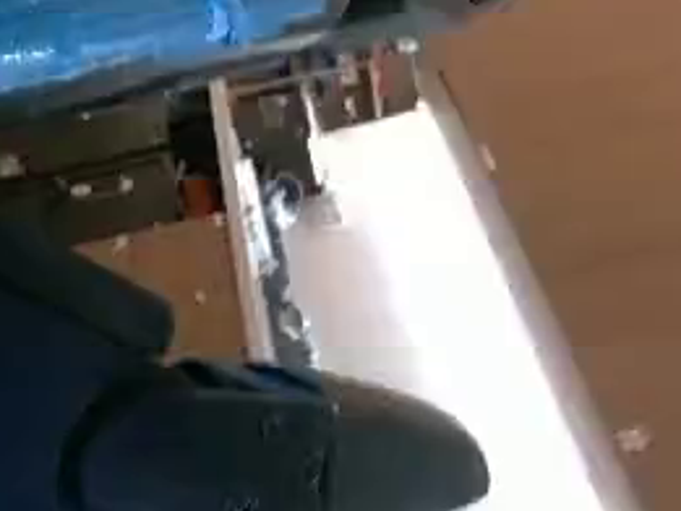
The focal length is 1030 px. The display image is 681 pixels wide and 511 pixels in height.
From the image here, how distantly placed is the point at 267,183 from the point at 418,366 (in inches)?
34.26

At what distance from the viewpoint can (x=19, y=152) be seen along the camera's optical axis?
3.21 metres

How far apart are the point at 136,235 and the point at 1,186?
557 millimetres

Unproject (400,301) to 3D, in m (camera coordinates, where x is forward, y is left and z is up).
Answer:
(2.894, -0.171, -0.130)

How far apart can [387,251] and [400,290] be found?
17.2 centimetres

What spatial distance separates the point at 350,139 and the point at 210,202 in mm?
682

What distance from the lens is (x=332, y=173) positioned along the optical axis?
3.34m

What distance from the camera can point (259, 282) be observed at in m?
2.78

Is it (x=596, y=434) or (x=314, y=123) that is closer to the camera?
(x=596, y=434)

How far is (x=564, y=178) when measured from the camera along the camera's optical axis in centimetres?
282.7

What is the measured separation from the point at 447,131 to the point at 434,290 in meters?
0.54

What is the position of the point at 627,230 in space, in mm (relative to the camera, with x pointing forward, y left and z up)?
(2629, -741, 63)

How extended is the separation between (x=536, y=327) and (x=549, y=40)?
125.1 centimetres

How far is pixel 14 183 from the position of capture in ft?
10.18

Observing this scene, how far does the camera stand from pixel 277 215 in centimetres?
320.5

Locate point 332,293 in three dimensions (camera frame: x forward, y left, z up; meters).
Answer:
(2.959, 0.021, -0.110)

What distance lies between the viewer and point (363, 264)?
3.02 meters

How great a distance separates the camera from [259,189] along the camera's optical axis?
10.565ft

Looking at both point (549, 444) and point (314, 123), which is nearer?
point (549, 444)

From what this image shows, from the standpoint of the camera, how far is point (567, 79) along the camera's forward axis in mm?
3180
